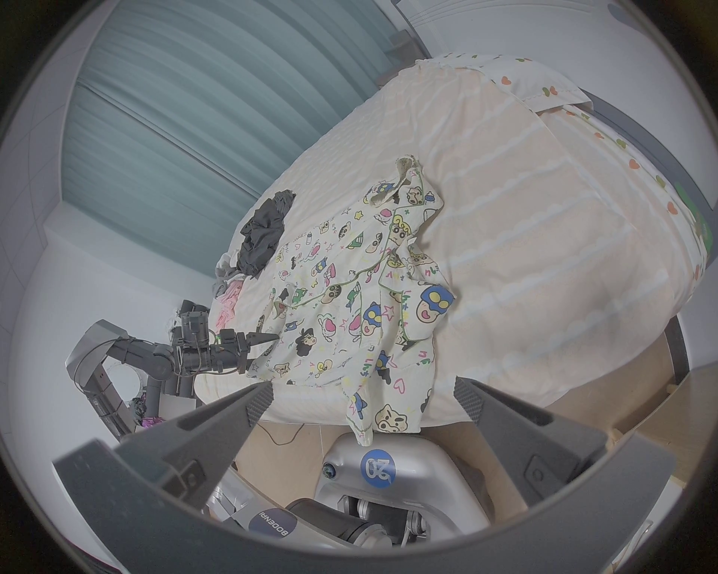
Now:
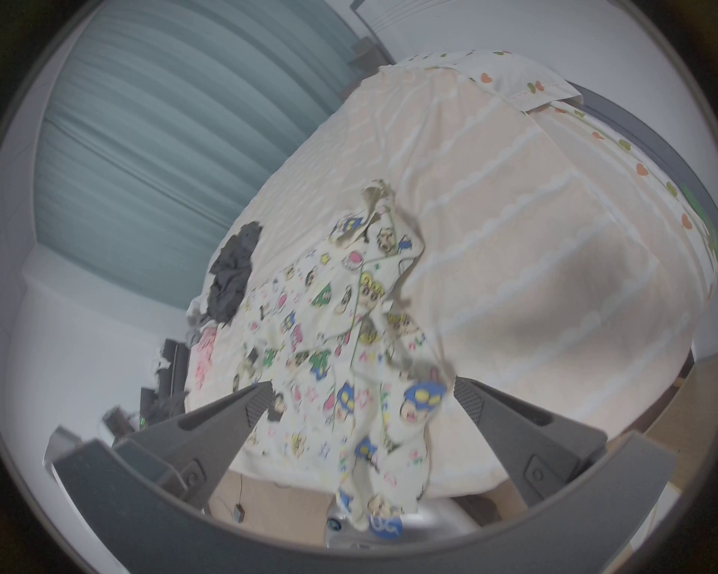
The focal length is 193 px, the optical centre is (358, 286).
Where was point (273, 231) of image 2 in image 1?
[308, 197]
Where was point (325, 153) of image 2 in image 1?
[361, 133]
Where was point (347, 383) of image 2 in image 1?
[374, 303]
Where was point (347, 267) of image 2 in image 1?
[379, 220]
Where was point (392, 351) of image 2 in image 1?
[412, 272]
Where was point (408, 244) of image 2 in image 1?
[432, 199]
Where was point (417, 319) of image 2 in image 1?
[433, 256]
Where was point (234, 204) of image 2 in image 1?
[264, 176]
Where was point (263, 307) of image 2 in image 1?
[294, 258]
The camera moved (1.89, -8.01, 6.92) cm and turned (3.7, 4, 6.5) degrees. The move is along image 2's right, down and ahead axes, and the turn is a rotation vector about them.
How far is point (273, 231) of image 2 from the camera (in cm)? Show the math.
Match in image 1: (308, 197)
Lens distortion: too large to triangulate
Depth ≈ 64.0 cm
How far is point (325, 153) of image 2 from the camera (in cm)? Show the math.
Match in image 1: (361, 133)
Lens distortion: too large to triangulate
Depth ≈ 63.8 cm
